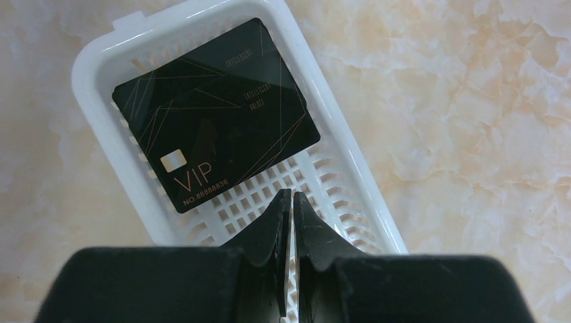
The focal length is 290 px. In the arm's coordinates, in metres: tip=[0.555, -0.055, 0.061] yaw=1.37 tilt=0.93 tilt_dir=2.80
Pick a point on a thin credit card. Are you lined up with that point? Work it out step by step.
Thin credit card: pixel (213, 109)
Spot straight below the gripper: (279, 194)
Offset right in the picture ~ -0.040 m
Offset up in the picture ~ 0.046 m
Picture right, in the arm's axes = (cos(yaw), sin(yaw)) = (cos(1.37), sin(1.37)) = (0.199, 0.980)
Picture up, in the arm's axes = (-sin(yaw), cos(yaw)) = (-0.980, 0.199)
Move = offset right * picture right + offset up * picture up = -0.040 * (0.199, 0.980) + 0.046 * (-0.980, 0.199) = (-0.053, -0.030) m
Goal = tip + move = (0.555, -0.055) + (-0.053, -0.030) = (0.502, -0.085) m
Length of the move = sqrt((-0.053)**2 + (-0.030)**2) = 0.061 m
Lined up (within 0.02 m)? 0.061 >= 0.02, so no
